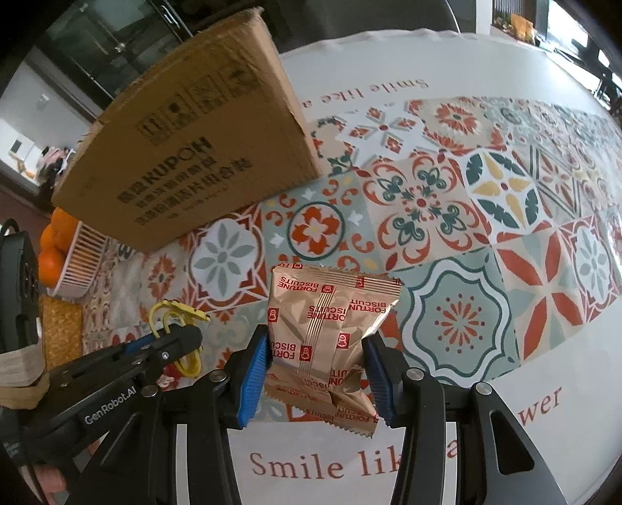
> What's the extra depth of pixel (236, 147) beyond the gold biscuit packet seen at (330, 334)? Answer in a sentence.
The depth of pixel (236, 147) exceeds that of the gold biscuit packet seen at (330, 334) by 5.0 centimetres.
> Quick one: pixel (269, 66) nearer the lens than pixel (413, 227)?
yes
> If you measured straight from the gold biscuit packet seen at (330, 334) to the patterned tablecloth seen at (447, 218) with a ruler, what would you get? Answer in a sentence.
The real-world distance between the gold biscuit packet seen at (330, 334) and the patterned tablecloth seen at (447, 218) is approximately 14.0 centimetres.
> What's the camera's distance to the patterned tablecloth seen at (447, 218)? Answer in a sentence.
Relative to the camera, the patterned tablecloth seen at (447, 218) sits at a depth of 16.9 centimetres.
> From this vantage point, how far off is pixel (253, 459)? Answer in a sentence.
The distance between the lens and pixel (253, 459) is 15.2 centimetres.
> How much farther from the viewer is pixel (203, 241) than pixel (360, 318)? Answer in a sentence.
How much farther pixel (203, 241) is than pixel (360, 318) from the camera: 12.6 centimetres.
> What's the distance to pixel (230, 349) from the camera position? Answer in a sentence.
The estimated depth of pixel (230, 349) from the camera is 18.7 centimetres.
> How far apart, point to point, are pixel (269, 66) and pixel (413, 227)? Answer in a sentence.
Measured point to point, pixel (269, 66) and pixel (413, 227) are 15.2 centimetres apart.
